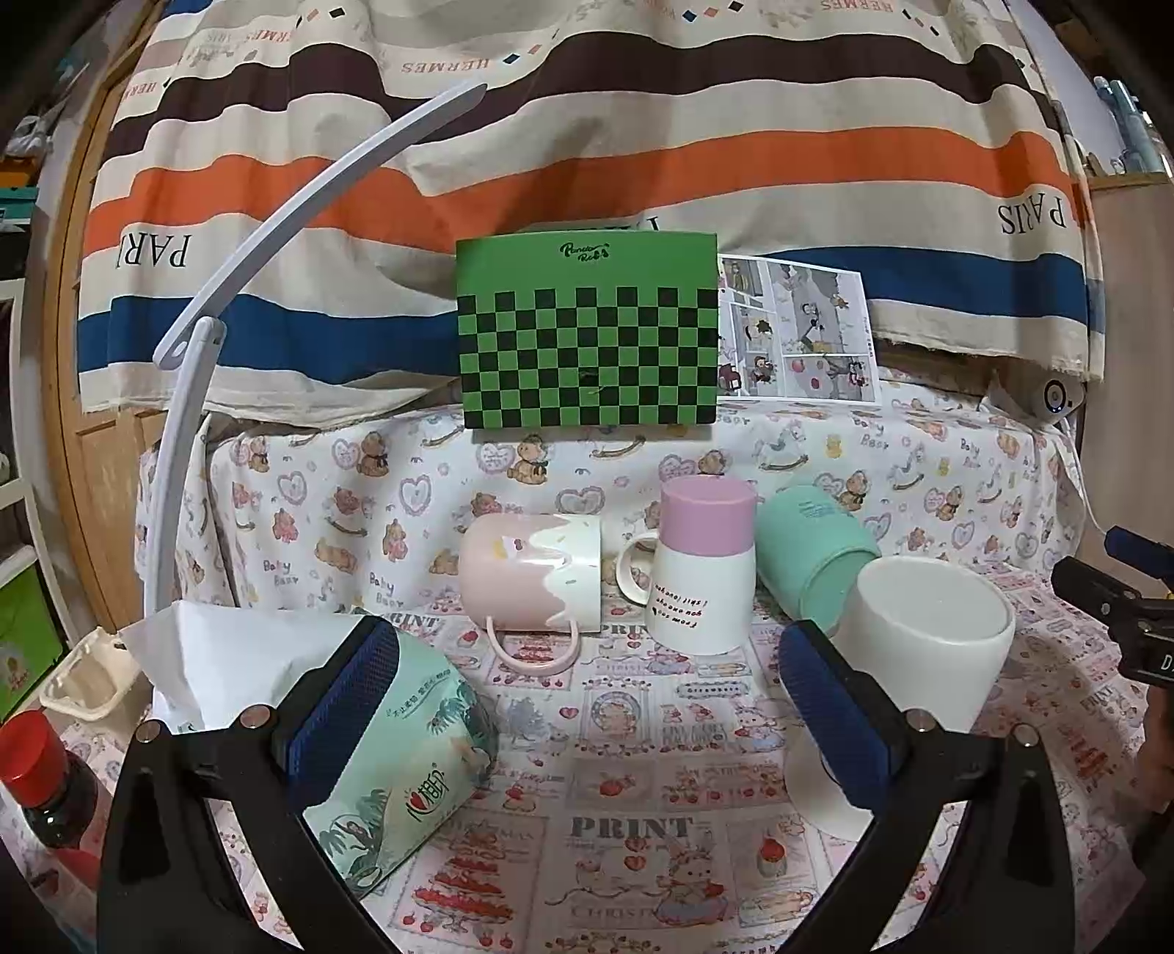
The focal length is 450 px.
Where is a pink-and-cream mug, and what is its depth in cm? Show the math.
Pixel: (527, 574)
Edge pixels: (461, 594), (601, 594)
Size in the image = 601 - 461 = 140 px
Actual size ≈ 9.1 cm
Depth = focal length * actual size / size in the image = 450 * 9.1 / 140 = 29.2 cm
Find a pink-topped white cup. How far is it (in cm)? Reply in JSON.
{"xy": [698, 597], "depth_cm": 27.1}
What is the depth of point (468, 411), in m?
0.300
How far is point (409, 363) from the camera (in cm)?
35.7
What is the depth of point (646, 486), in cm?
33.1
